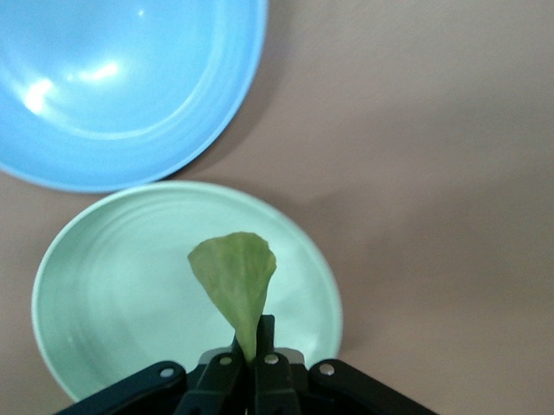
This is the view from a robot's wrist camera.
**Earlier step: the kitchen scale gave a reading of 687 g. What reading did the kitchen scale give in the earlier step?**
687 g

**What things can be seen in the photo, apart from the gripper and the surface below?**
Two plates and a leaf

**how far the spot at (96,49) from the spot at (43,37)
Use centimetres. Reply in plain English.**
A string stretched from the spot at (96,49) to the spot at (43,37) would measure 3.1 centimetres.

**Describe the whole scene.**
A black gripper holds a green leaf above a pale green plate. A blue plate sits beside it toward the upper left, and both rest on a plain brownish surface. The right side of the surface is empty apart from soft shadows.

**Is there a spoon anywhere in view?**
No

